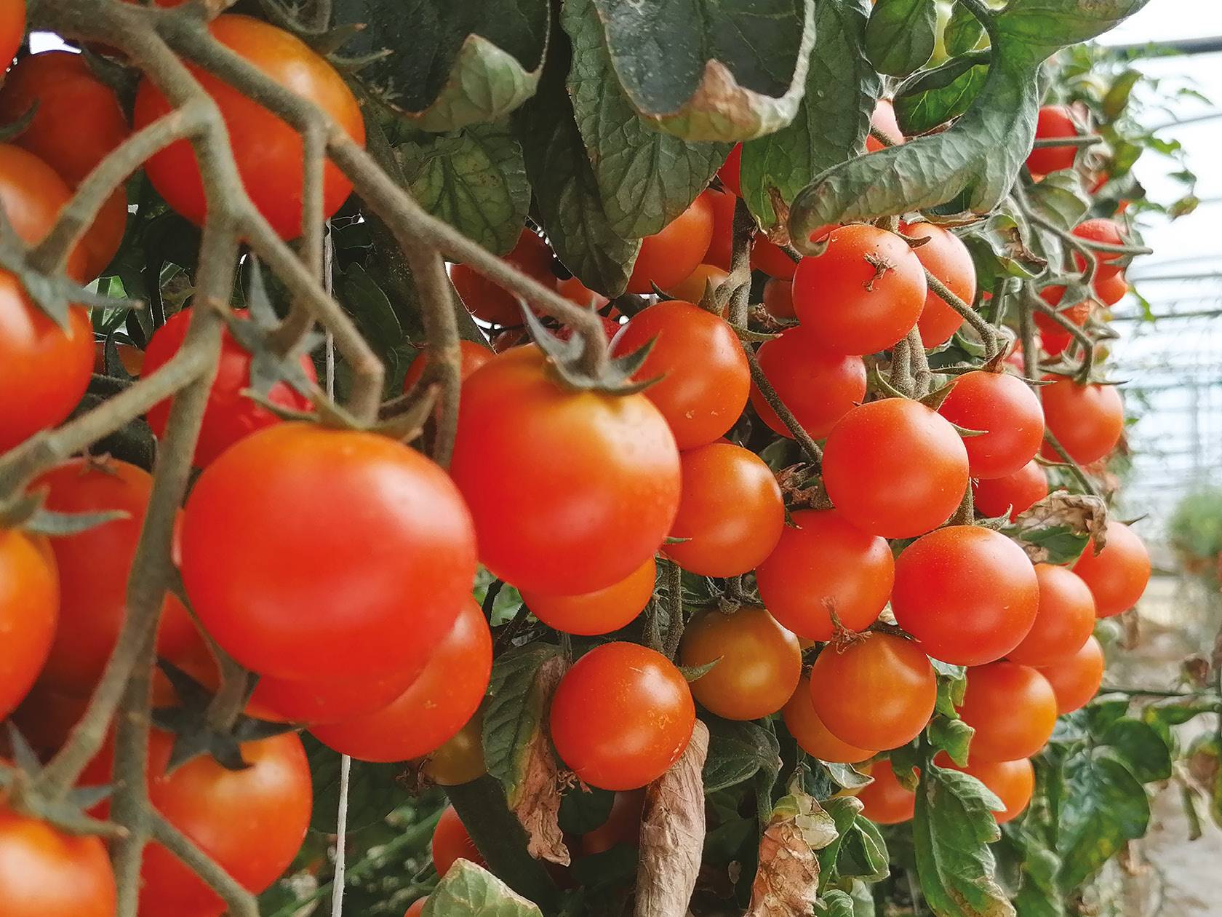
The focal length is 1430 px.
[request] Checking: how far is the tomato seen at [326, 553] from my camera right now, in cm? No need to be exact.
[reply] ~15 centimetres
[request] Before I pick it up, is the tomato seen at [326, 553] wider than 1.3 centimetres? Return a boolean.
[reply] true
